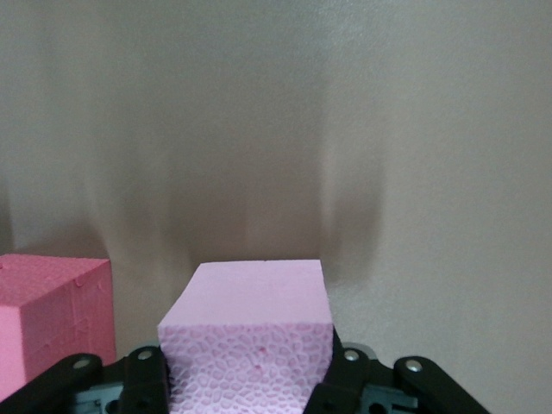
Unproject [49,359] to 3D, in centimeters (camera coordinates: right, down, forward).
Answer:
(-9.6, 6.2, 13.9)

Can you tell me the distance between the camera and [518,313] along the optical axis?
0.552 ft

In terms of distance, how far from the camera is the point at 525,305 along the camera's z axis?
0.549 ft

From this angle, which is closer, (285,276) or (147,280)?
(285,276)

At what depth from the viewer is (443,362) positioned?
17.5cm

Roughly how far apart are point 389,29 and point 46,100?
171mm

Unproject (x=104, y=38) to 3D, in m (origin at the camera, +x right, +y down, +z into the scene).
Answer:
(-0.084, -0.083, 0.160)

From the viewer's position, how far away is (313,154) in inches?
6.40

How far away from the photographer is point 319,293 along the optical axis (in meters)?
0.133

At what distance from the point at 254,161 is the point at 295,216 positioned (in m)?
0.034

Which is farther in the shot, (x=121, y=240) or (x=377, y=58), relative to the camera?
(x=121, y=240)

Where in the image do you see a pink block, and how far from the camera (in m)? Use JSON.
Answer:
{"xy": [250, 346], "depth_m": 0.113}

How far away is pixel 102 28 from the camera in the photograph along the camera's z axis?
0.524ft

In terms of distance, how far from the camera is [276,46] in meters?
0.156

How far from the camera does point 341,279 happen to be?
171 mm

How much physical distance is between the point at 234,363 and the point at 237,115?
110 mm

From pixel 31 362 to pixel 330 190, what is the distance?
0.475 ft
